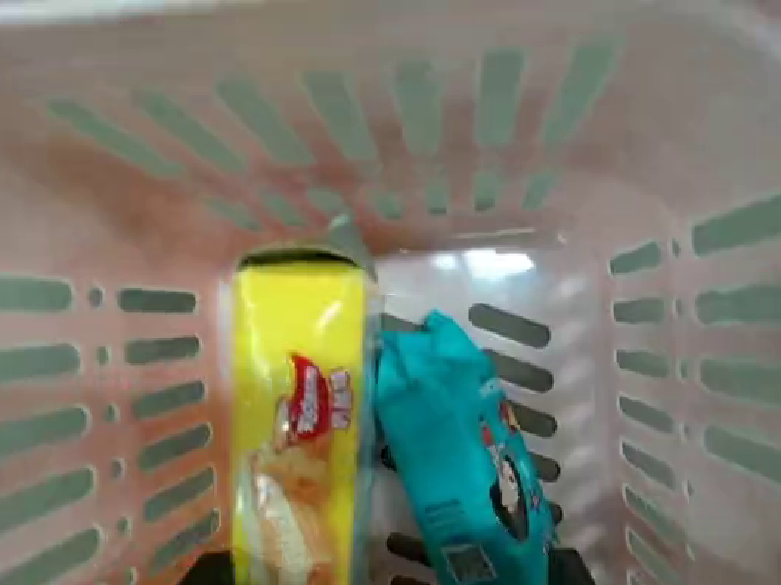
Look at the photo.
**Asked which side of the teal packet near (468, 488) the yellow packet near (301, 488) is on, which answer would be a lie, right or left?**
Right.

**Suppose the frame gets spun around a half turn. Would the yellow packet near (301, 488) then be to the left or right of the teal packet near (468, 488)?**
Right.

